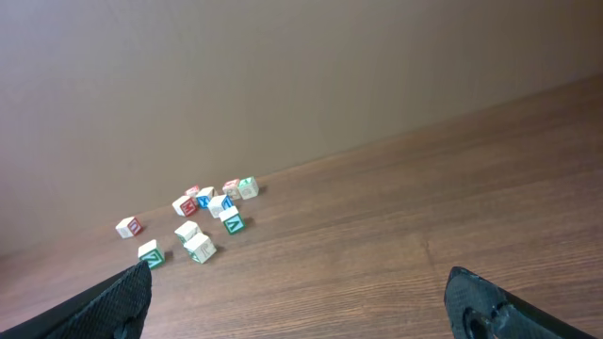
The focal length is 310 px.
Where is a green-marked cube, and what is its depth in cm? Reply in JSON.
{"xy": [231, 217], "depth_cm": 50.0}
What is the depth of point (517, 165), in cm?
40.9
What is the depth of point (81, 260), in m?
0.617
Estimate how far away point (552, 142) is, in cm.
42.4
